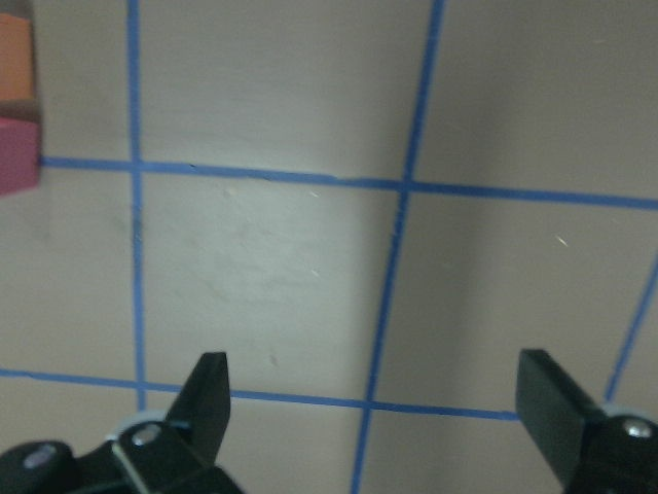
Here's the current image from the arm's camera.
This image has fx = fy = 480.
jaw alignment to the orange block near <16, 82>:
Left 27.1 centimetres; up 11.9 centimetres.
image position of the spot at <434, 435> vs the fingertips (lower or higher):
Lower.
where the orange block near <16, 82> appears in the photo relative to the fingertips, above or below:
Above.
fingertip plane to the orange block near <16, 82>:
24.3 centimetres.
